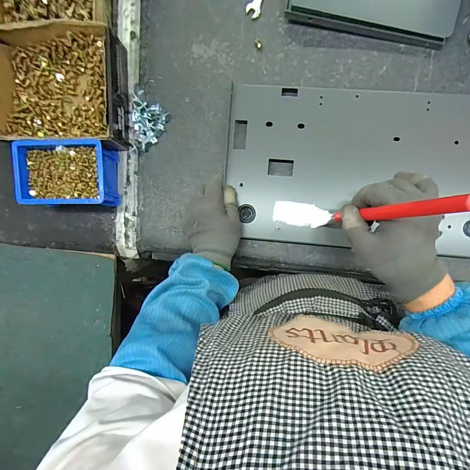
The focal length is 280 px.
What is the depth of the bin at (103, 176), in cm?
46.4
